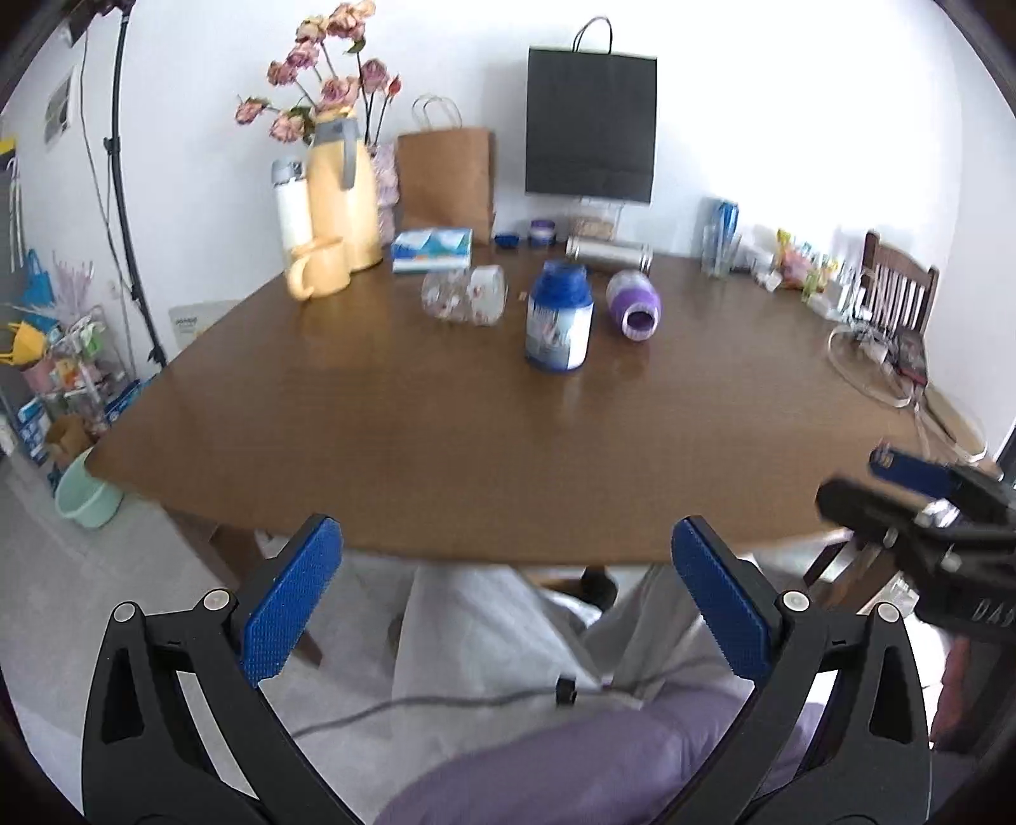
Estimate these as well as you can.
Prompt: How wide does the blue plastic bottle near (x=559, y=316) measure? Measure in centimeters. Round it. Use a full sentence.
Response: The blue plastic bottle near (x=559, y=316) measures 6 cm across.

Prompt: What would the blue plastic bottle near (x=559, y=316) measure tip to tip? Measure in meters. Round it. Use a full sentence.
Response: The longest measurement of the blue plastic bottle near (x=559, y=316) is around 0.11 m.

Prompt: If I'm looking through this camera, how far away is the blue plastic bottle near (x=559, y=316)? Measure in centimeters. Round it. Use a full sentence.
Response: The estimated depth of the blue plastic bottle near (x=559, y=316) from the camera is 35 cm.

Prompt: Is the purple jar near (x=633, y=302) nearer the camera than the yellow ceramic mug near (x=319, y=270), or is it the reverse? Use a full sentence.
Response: Looking at the purple jar near (x=633, y=302) and the yellow ceramic mug near (x=319, y=270), what sits nearer the lens is the purple jar.

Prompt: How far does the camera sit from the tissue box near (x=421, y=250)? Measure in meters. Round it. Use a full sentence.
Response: In this image, the depth of the tissue box near (x=421, y=250) is roughly 0.60 m.

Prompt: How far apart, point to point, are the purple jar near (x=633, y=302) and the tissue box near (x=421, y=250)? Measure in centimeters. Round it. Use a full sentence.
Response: The 3D distance between the purple jar near (x=633, y=302) and the tissue box near (x=421, y=250) comes to 36 cm.

